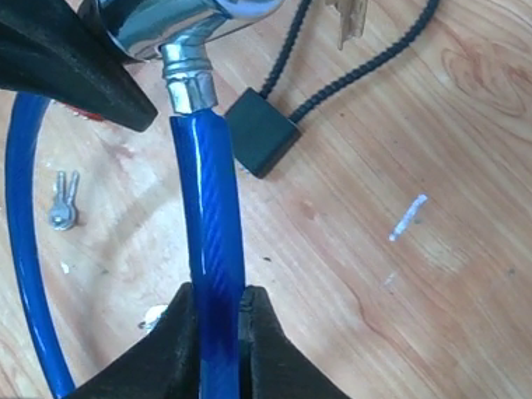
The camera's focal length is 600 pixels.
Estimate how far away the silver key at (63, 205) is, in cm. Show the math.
Actual size ≈ 3.3 cm
Endpoints: (63, 230), (65, 173)
Size in pixels = √((65 − 63)² + (230 − 173)²) = 57 px
Depth = focal length × actual size / size in pixels = 600 × 3.3 / 57 = 34.7 cm
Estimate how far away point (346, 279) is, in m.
0.288
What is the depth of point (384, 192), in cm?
28.5
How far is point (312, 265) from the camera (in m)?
0.293
